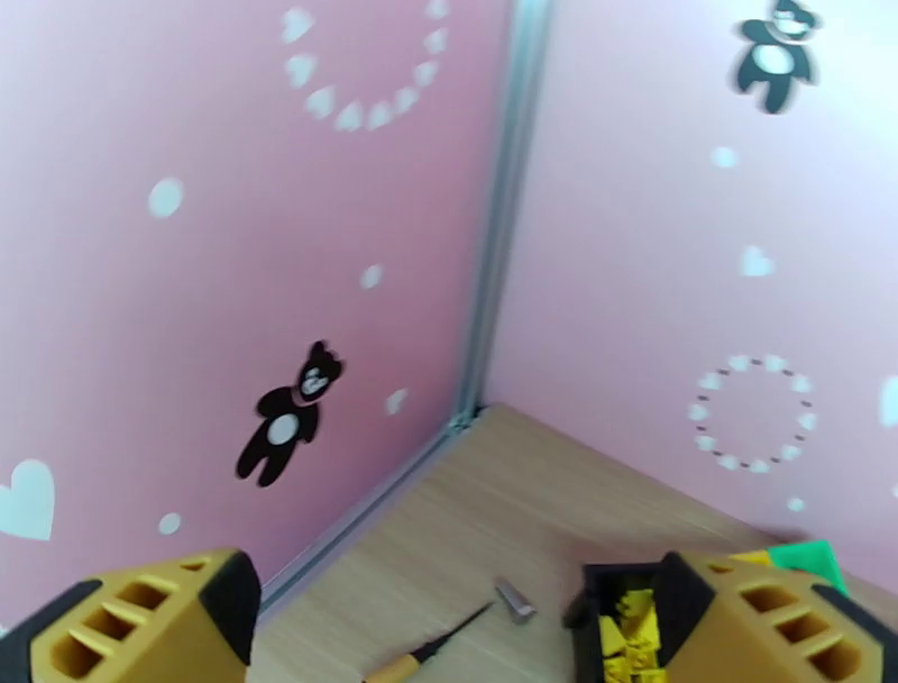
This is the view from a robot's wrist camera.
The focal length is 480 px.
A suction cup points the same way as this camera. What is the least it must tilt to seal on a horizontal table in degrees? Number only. 56
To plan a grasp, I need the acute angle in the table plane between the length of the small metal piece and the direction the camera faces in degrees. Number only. 26
